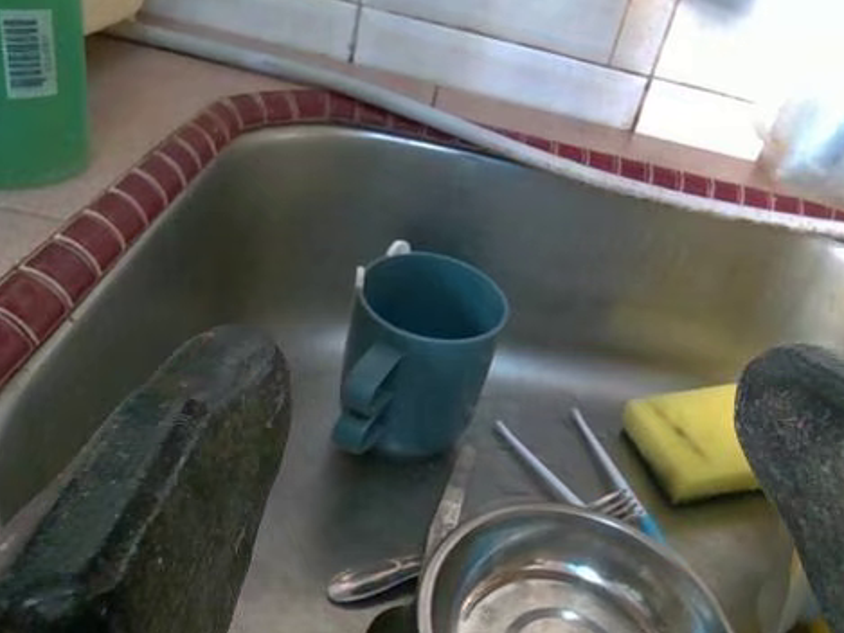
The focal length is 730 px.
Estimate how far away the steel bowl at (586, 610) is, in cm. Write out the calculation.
True span: about 14.4 cm
Edges: (421, 588), (733, 630)
Span in pixels = sqrt((733 - 421)^2 + (630 - 588)^2) = 315 px
Distance = focal length * true span / span in pixels = 730 * 14.4 / 315 = 33.4 cm
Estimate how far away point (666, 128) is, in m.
0.49
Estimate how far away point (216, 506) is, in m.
0.08
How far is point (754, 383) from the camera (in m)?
0.10
